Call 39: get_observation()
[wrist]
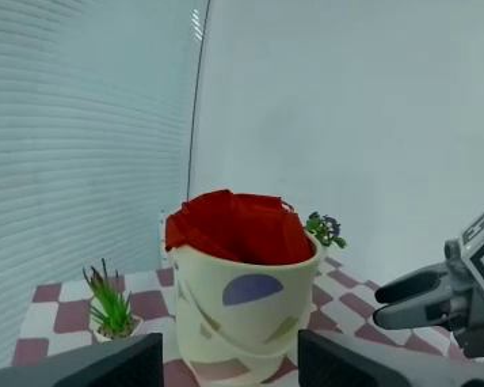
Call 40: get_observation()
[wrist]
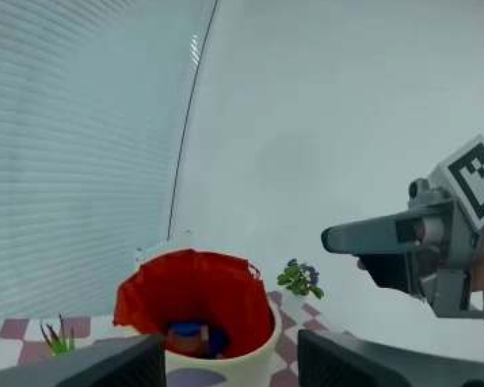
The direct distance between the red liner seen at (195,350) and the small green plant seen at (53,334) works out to 7.5 inches.
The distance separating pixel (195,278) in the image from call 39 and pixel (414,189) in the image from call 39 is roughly 36.2 inches.
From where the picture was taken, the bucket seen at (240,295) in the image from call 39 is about 6.4 inches away.
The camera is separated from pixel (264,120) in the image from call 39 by 37.9 inches.
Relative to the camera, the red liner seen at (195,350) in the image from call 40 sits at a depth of 9.0 inches.
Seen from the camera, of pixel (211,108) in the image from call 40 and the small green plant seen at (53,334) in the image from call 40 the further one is pixel (211,108) in the image from call 40.
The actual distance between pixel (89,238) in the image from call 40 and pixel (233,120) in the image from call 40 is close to 31.8 inches.
